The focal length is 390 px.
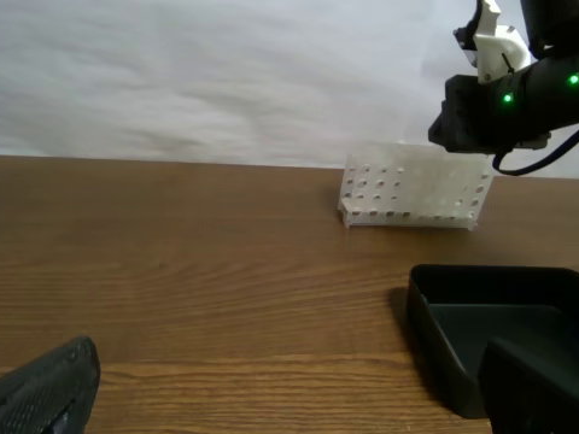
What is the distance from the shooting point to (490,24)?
35.1 cm

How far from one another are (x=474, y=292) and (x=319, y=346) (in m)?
0.167

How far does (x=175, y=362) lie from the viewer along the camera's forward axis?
29.7 cm

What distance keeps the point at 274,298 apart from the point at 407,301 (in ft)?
0.405

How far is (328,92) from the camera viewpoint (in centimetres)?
59.8

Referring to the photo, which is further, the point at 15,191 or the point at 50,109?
the point at 50,109

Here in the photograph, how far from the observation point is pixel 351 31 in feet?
1.832

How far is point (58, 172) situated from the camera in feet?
1.817

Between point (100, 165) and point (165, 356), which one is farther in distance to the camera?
point (100, 165)

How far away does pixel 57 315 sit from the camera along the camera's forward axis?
325 millimetres

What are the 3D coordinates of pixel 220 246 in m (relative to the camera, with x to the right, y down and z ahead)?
(-0.077, 0.033, 0.435)

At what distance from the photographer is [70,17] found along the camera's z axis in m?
0.507

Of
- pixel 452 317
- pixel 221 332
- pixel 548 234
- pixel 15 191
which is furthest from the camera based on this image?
pixel 548 234

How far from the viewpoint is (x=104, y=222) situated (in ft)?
1.489

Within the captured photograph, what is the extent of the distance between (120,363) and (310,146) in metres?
0.444

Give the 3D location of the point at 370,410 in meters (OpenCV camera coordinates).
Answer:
(0.058, 0.138, 0.278)

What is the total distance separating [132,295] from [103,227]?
131mm

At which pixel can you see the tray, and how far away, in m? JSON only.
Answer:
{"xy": [536, 326], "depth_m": 0.369}
